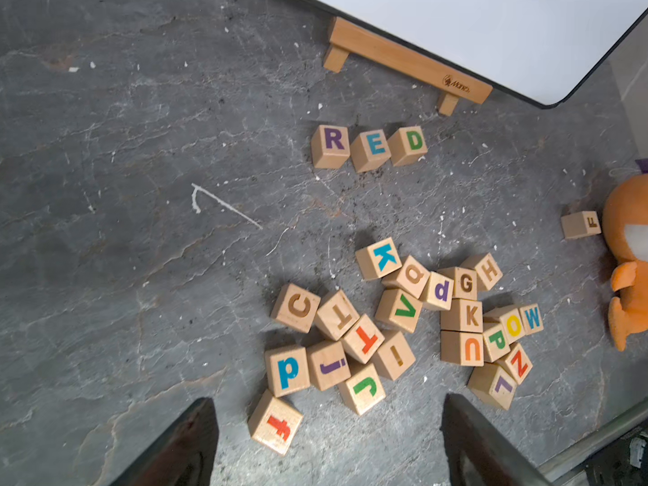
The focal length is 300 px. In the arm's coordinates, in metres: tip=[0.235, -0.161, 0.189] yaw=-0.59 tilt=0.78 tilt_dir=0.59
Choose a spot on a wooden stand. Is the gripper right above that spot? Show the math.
Wooden stand: at (352, 39)
Spot straight below the gripper: (254, 361)
Gap right in the image ≈ 0.068 m
Gap up in the image ≈ 0.278 m
Image right, in the arm's axes = (cos(yaw), sin(yaw)) = (cos(-0.59), sin(-0.59)) = (0.831, -0.556)
Image up, in the arm's axes = (-sin(yaw), cos(yaw)) = (0.556, 0.831)
Move = gap right * image right + gap up * image up = 0.068 * (0.831, -0.556) + 0.278 * (0.556, 0.831) = (0.211, 0.193) m
Target = tip + move = (0.235, -0.161) + (0.211, 0.193) = (0.446, 0.032) m
Distance to move = sqrt(0.211^2 + 0.193^2) = 0.286 m
Lined up (within 0.02 m)? 0.286 >= 0.02, so no
